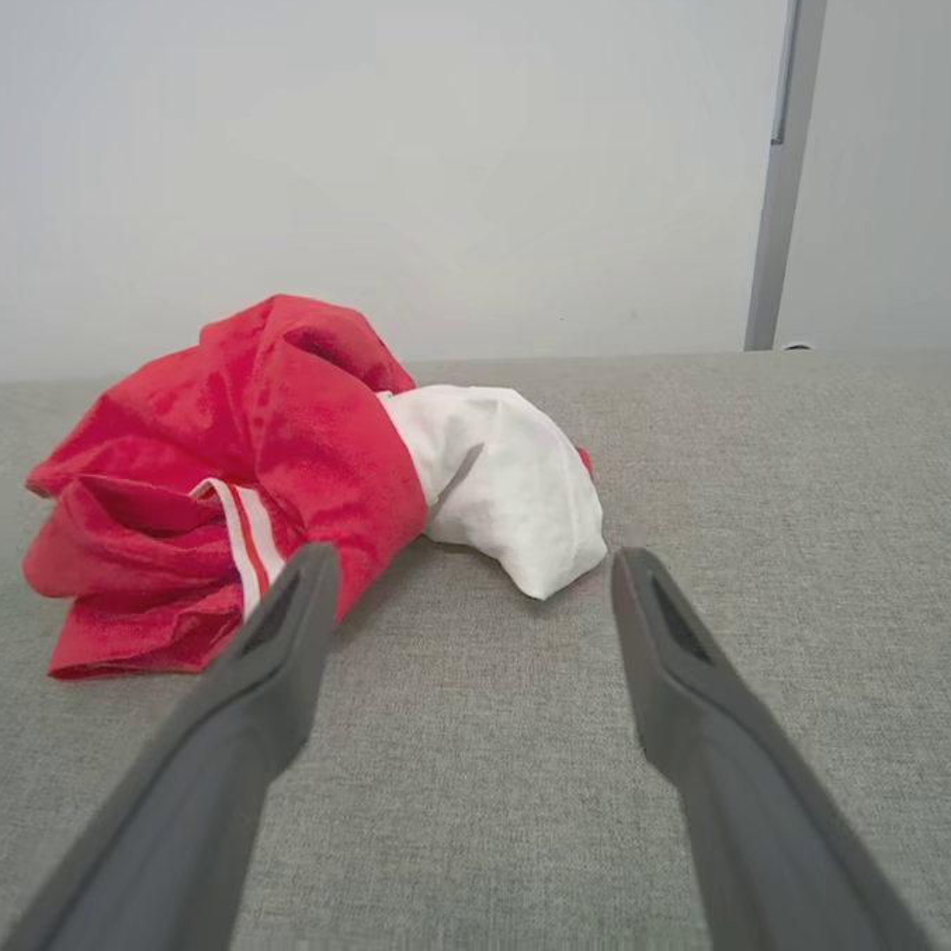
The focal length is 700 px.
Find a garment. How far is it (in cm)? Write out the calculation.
Position in the image: (270, 443)
Endpoints: (46, 523), (548, 418)
Apparent size = sqrt((548 - 46)^2 + (523 - 418)^2) = 513 px
Actual size: about 17.4 cm
Depth = focal length * actual size / apparent size = 700 * 17.4 / 513 = 23.7 cm
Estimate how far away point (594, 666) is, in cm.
22.6
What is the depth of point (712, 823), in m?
0.071
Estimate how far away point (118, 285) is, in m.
0.670
